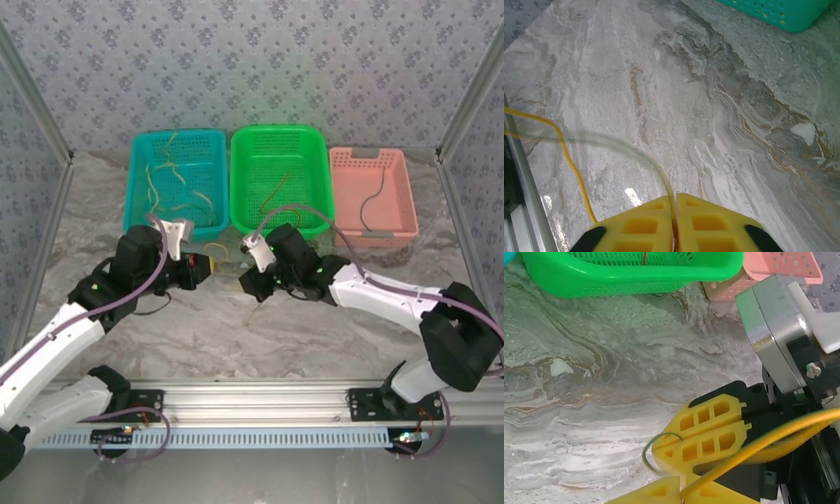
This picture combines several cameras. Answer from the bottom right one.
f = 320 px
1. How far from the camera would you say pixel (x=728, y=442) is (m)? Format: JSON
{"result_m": 0.174}
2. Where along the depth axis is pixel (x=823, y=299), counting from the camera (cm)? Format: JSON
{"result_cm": 73.0}
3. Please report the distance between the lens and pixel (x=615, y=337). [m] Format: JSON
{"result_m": 0.354}
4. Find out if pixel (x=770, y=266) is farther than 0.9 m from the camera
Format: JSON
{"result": false}
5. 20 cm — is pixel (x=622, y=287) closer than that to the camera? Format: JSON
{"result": false}
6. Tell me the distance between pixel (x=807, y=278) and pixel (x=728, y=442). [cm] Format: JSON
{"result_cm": 40.7}
